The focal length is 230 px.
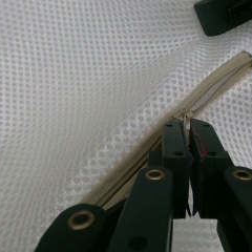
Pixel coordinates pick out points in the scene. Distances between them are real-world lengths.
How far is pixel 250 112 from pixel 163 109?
4.9 centimetres

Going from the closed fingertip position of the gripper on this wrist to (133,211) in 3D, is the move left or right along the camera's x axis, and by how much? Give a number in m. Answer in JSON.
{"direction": "left", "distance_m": 0.026}

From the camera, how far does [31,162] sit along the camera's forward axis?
0.140 meters

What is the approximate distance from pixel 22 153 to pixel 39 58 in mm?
75

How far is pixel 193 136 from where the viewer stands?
0.090m

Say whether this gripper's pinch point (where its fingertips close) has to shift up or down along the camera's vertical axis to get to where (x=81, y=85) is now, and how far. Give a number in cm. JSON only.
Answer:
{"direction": "up", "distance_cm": 3.7}

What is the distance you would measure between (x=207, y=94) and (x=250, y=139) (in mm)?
36

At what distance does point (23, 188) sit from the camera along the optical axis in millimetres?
124

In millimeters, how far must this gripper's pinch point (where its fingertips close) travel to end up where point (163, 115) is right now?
16

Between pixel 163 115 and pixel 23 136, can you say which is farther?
pixel 23 136

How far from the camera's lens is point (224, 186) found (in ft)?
0.214

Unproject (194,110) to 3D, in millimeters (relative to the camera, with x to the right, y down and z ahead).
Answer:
(38, -8, 120)

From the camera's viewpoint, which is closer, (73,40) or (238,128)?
(238,128)

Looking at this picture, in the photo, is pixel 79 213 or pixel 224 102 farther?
pixel 224 102

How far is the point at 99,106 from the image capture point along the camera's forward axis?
0.546ft

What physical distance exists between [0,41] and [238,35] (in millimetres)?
168

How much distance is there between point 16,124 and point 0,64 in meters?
0.050

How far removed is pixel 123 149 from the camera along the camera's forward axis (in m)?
0.107

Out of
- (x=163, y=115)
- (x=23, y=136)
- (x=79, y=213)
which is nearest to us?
(x=79, y=213)

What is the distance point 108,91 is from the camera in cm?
17.1

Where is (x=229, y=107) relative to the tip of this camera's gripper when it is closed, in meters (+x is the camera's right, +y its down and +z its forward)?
(0.027, -0.017, 0.004)

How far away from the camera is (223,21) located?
0.458 feet

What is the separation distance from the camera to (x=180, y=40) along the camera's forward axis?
16.8 centimetres

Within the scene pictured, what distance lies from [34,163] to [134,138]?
6.5cm

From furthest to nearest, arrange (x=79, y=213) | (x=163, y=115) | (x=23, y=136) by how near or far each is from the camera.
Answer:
(x=23, y=136) → (x=163, y=115) → (x=79, y=213)

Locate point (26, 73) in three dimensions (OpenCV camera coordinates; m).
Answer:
(-0.071, -0.039, 0.178)

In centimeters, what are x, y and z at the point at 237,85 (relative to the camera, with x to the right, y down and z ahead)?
(7.0, -2.5, 13.3)
